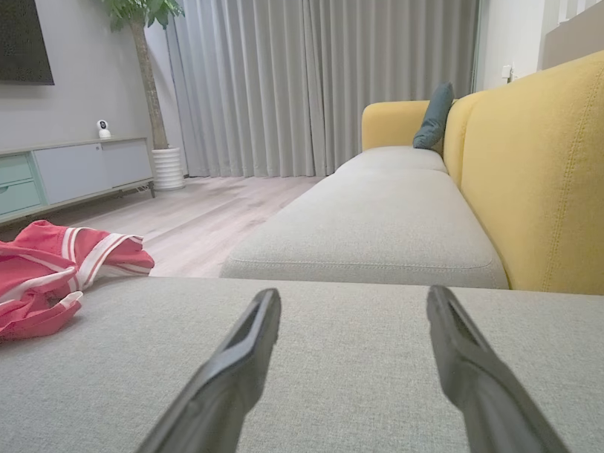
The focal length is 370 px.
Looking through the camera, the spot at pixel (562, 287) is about 0.51 meters away.
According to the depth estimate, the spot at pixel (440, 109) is 2.29 meters from the camera.
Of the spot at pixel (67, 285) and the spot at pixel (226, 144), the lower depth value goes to the spot at pixel (67, 285).
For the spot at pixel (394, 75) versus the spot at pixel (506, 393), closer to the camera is the spot at pixel (506, 393).
